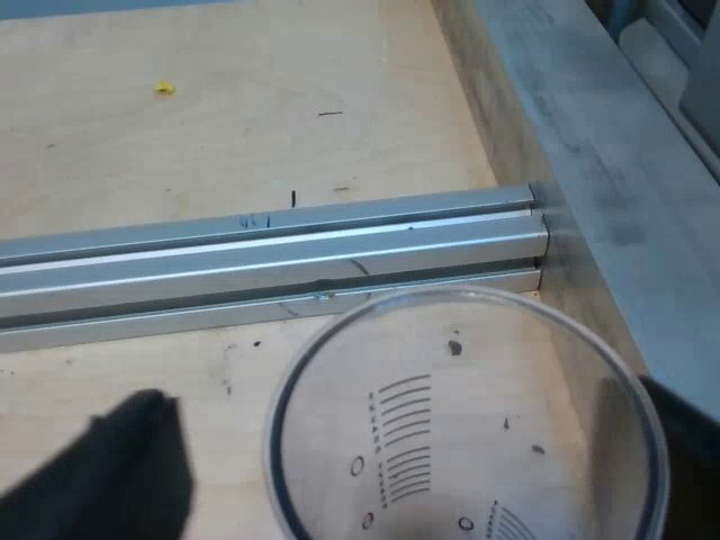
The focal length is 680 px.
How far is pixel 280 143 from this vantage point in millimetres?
328

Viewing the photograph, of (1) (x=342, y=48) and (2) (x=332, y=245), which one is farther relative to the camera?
(1) (x=342, y=48)

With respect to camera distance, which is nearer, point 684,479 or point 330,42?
point 684,479

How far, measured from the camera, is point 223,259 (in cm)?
23.5

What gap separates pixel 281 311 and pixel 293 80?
0.171m

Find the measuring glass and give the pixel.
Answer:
(461,372)

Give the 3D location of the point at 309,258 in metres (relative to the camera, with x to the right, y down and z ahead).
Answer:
(-0.020, -0.010, 0.234)

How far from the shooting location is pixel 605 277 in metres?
0.193

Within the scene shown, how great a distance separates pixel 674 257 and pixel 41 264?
20.4 cm

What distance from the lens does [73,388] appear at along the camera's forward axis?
0.232 meters

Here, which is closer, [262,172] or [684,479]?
[684,479]

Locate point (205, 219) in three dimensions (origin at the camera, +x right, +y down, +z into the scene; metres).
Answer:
(-0.059, -0.024, 0.248)

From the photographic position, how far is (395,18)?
415mm

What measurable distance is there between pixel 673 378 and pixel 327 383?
103mm

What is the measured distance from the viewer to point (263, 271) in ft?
0.769

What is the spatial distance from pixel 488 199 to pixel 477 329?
0.482 feet

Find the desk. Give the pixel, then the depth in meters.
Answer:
(169, 146), 0.329 meters

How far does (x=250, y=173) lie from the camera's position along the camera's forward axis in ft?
1.022

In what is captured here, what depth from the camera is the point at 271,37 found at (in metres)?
0.404
